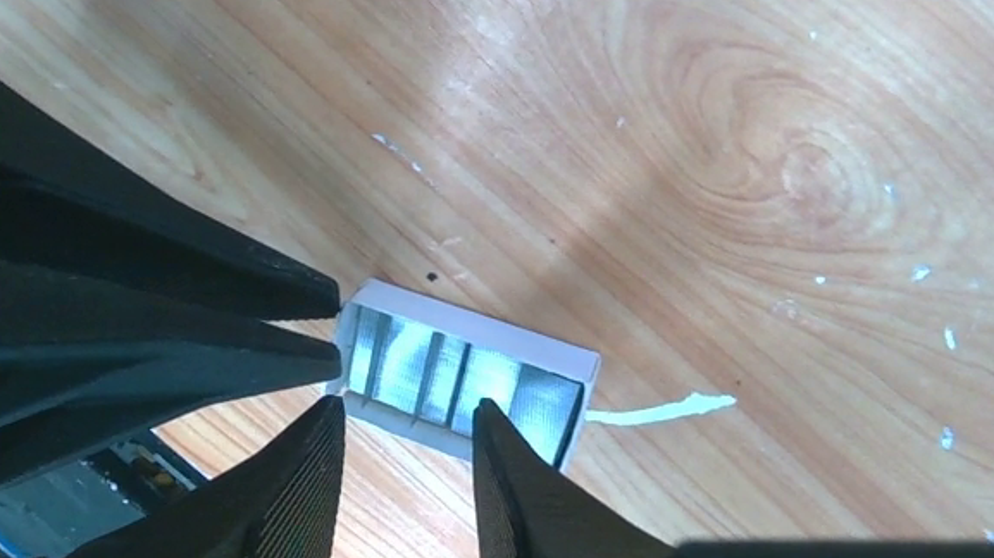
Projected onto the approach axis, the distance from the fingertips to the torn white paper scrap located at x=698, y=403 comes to 0.5cm.
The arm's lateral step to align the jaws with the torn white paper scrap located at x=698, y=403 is 6.1cm right.
